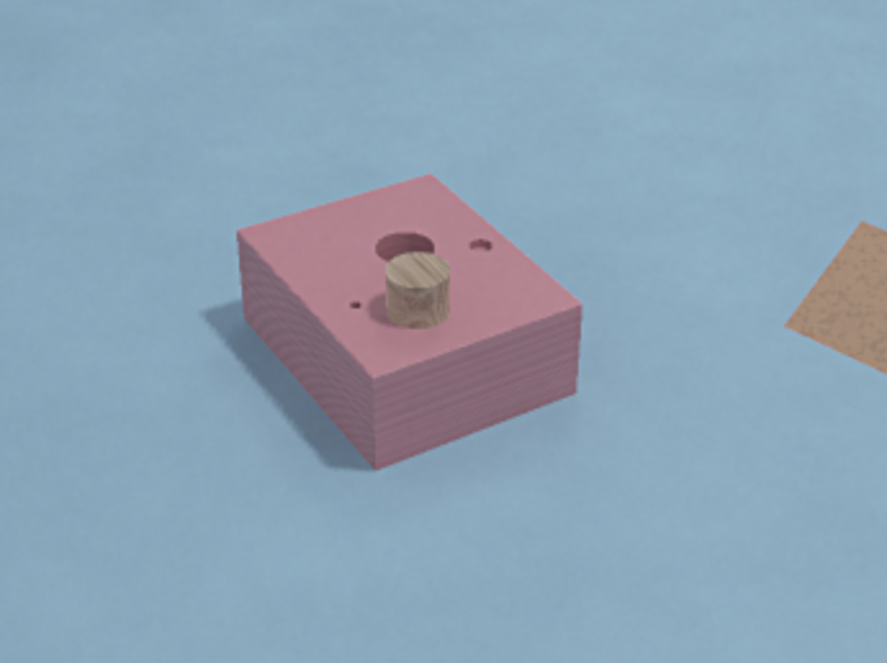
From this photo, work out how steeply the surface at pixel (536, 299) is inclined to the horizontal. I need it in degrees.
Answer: ~0°
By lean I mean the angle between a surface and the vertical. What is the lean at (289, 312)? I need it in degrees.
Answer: ~1°
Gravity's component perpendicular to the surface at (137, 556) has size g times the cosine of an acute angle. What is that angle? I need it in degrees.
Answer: ~0°
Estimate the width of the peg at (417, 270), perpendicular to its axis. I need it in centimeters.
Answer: ~2.1cm
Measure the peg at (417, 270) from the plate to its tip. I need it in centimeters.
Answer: ~1.6cm
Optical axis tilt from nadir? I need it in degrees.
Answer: ~54°
